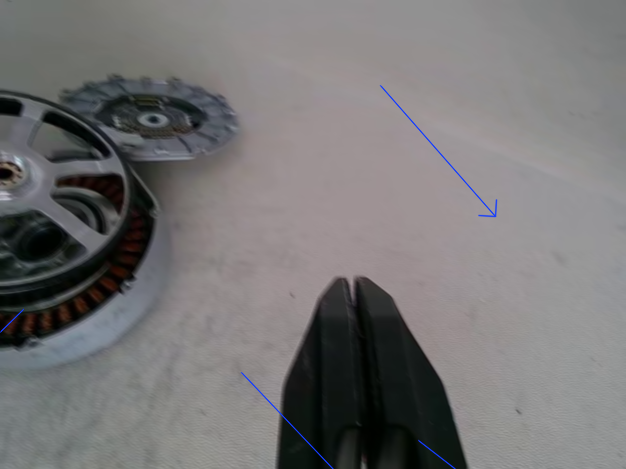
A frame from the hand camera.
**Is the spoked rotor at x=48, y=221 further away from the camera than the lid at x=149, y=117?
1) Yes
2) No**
2) No

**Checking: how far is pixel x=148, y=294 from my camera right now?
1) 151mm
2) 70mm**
1) 151mm

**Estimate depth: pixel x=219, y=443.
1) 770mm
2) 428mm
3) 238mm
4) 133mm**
4) 133mm

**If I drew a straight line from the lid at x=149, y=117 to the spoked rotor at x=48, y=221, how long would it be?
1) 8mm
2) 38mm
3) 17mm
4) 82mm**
4) 82mm

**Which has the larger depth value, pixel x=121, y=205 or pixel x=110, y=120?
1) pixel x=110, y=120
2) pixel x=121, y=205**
1) pixel x=110, y=120

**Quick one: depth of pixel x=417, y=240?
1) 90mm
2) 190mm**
2) 190mm

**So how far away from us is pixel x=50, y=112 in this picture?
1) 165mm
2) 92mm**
1) 165mm

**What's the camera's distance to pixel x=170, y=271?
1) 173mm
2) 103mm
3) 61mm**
1) 173mm

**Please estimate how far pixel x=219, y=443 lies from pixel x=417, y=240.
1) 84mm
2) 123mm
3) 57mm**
2) 123mm

